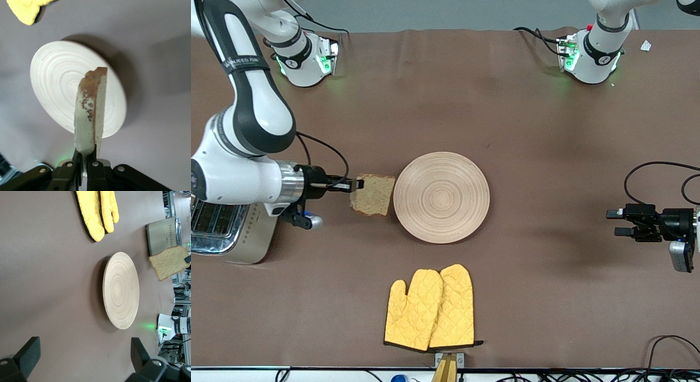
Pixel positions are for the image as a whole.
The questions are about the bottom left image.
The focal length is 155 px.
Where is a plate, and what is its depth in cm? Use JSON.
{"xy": [121, 290], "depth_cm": 64.9}
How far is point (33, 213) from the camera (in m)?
0.345
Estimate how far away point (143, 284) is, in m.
0.908
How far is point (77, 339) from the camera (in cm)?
44.5
